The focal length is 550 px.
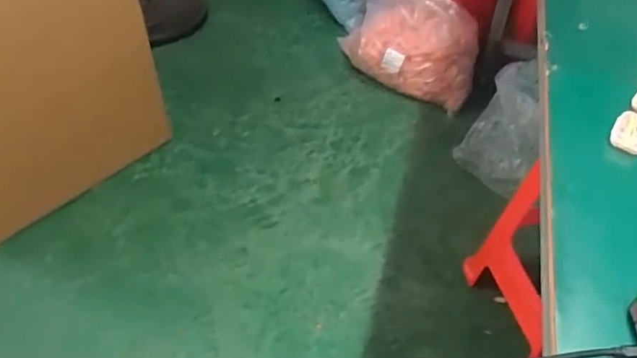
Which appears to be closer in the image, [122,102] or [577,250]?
[577,250]

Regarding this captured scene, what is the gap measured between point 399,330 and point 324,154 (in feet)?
2.00

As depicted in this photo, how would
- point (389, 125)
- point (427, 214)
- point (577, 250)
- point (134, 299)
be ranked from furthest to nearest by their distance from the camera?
point (389, 125) > point (427, 214) > point (134, 299) > point (577, 250)

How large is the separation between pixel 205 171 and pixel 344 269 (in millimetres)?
504

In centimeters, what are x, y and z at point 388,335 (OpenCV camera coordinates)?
(15.6, 33.2, 115.5)

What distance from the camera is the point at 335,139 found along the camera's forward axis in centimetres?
163.0

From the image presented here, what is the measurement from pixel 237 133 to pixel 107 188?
370 mm

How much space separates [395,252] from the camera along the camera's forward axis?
1.38m

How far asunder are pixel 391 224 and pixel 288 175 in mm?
324

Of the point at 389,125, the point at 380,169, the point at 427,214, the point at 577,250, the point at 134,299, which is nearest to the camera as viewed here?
the point at 577,250

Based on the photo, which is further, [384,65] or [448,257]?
[384,65]

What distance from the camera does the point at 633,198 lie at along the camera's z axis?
19.83 inches

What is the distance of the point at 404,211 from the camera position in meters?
1.45

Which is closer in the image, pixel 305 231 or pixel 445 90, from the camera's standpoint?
pixel 305 231

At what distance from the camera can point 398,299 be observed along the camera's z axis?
1271 mm

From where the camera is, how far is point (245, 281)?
4.321 ft

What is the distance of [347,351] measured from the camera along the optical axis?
1174mm

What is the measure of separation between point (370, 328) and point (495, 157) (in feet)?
2.14

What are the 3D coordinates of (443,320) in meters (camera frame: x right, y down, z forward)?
(0.282, 0.312, 1.184)

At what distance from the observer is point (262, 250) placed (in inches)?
53.21

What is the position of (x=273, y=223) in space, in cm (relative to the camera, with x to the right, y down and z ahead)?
(-10.4, 11.2, 141.9)

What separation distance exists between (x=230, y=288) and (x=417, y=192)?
560 mm

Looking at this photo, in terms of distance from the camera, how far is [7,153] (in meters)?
1.75
